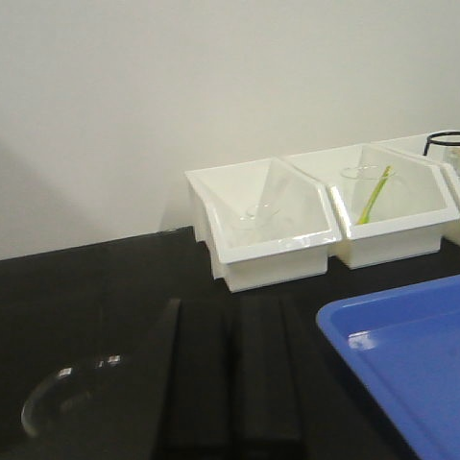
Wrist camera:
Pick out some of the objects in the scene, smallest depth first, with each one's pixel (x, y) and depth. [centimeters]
- white plastic bin: [409, 217]; 58.3 cm
- green straw: [364, 217]; 66.9 cm
- white plastic bin: [262, 222]; 71.5 cm

